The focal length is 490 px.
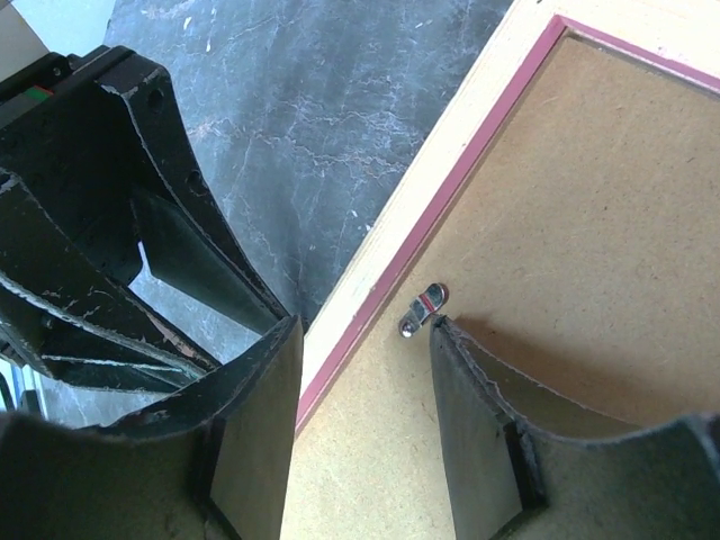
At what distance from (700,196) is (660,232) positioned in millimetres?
11

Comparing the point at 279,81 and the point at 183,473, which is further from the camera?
the point at 279,81

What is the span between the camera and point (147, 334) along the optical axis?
0.531ft

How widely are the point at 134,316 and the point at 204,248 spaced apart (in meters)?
0.04

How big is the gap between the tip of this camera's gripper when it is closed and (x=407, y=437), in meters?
0.04

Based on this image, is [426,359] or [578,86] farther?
[426,359]

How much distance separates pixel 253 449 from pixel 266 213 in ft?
0.59

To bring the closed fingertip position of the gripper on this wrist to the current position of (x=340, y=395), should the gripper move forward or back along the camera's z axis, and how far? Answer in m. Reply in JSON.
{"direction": "forward", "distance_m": 0.033}

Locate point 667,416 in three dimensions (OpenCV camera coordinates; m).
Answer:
(0.071, 0.034, 0.109)

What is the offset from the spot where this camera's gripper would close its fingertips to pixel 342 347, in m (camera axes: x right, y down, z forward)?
(-0.008, 0.010, 0.024)

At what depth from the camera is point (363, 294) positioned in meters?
0.17

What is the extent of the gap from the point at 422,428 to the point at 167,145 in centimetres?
12.6

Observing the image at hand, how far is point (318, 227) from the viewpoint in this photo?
0.716ft

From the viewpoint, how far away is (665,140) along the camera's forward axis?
115 mm

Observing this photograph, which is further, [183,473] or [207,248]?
[207,248]

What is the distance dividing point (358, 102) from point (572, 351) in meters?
0.14

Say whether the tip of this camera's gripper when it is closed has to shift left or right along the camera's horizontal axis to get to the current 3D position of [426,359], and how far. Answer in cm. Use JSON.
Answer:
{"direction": "right", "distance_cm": 2.0}

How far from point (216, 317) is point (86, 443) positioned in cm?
23.7

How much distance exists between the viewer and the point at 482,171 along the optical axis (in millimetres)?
145

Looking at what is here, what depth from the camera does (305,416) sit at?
0.623ft

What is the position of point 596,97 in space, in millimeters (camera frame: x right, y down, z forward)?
(63, -46, 126)

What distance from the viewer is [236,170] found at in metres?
0.27

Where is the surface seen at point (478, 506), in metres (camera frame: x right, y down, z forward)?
(0.019, 0.038, 0.078)

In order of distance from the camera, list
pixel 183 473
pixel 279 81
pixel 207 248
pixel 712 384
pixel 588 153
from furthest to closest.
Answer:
pixel 279 81 > pixel 207 248 > pixel 588 153 > pixel 712 384 > pixel 183 473

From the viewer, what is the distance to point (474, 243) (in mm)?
148

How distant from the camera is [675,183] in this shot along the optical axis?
0.11m

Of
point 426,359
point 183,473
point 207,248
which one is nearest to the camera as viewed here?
point 183,473
